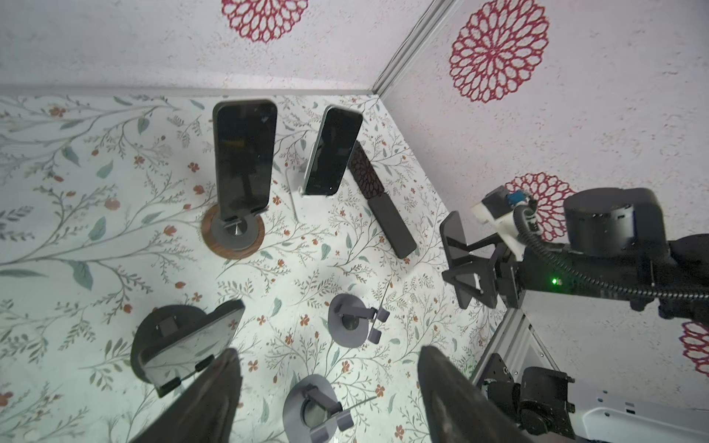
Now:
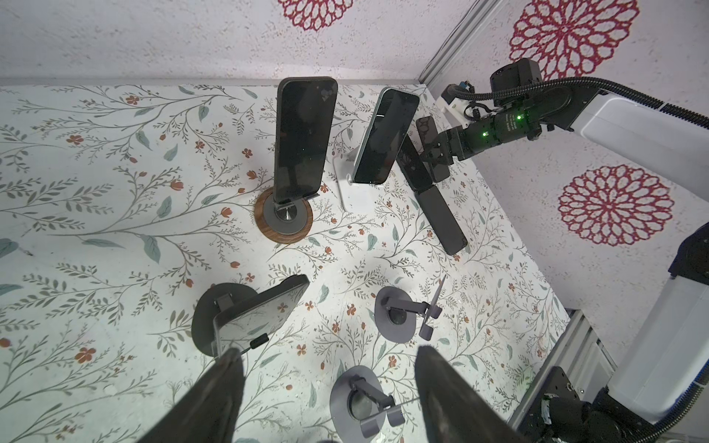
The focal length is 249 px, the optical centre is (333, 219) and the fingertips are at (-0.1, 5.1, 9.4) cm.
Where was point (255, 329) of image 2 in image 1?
[204, 349]
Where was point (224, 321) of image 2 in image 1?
[152, 352]
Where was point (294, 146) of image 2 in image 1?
[236, 165]
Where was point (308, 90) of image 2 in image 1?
[245, 113]
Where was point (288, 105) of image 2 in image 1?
[225, 127]
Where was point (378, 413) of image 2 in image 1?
[327, 420]
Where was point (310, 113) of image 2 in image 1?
[249, 134]
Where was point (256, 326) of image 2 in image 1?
[205, 346]
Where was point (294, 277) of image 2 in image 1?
[231, 302]
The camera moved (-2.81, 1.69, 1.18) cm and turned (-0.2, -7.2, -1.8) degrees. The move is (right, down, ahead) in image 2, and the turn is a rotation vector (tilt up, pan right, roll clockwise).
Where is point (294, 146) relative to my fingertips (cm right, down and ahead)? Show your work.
In image 1: (236, 165)
Lens distortion: small
Without the rotation = (236, 165) rotated by (0.2, 7.2, 1.8) degrees = (272, 164)
Parallax in x = 272 - 294 = -22 px
Pixels from centre = 272 - 333 = -61 px
Depth = (focal length · move right - pixels from centre · move ahead) / parallax = (249 · (-2.81) - (-61) · 1.18) / (-22) = (-699.69 - (-71.98)) / (-22) = -627.71 / (-22) = 28.5 cm
Right of the camera ≈ -4.5 cm
Down from the camera ≈ -7.8 cm
From the fingertips = (right, down, depth) - fingertips = (-4.5, -7.8, 28.5) - (-0.1, 5.1, 9.4) = (-4.4, -12.9, 19.1) cm
Between the fingers? no
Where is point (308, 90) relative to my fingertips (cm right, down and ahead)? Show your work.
In image 1: (245, 113)
Lens distortion: small
Without the rotation = (245, 113) rotated by (0.2, 7.2, 1.8) degrees = (282, 113)
Parallax in x = 282 - 308 = -26 px
Pixels from centre = 282 - 333 = -51 px
Depth = (focal length · move right - pixels from centre · move ahead) / parallax = (249 · (-2.81) - (-51) · 1.18) / (-26) = (-699.69 - (-60.18)) / (-26) = -639.51 / (-26) = 24.6 cm
Right of the camera ≈ -2.5 cm
Down from the camera ≈ -12.0 cm
From the fingertips = (right, down, depth) - fingertips = (-2.5, -12.0, 24.6) - (-0.1, 5.1, 9.4) = (-2.4, -17.1, 15.2) cm
Between the fingers? no
